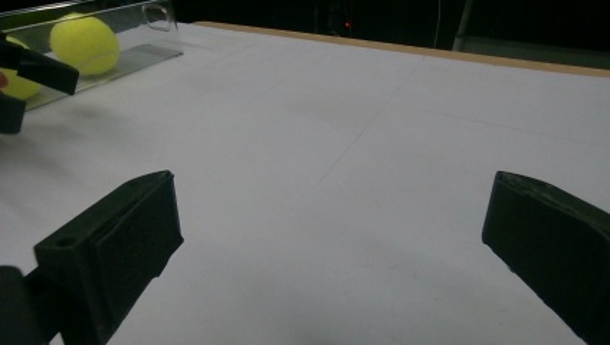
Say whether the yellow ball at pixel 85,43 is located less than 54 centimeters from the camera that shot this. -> Yes.
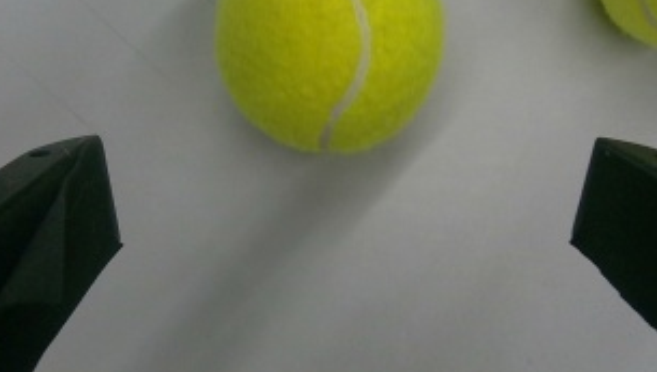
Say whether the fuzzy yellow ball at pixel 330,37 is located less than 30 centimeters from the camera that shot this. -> Yes.
